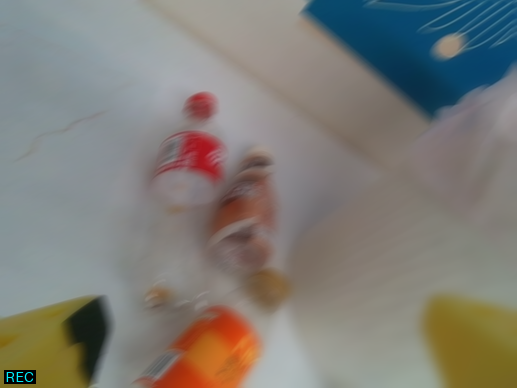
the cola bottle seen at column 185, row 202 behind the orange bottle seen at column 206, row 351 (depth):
6.0 cm
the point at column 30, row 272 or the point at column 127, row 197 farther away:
the point at column 127, row 197
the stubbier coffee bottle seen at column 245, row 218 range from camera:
29.5 cm
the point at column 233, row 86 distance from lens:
47.7 cm
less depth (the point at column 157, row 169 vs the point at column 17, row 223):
the point at column 17, row 223
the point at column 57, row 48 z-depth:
33.5 cm
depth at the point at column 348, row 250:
27.6 cm
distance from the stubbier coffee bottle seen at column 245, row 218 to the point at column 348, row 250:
9.6 cm
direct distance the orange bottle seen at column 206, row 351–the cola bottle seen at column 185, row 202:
12.1 cm
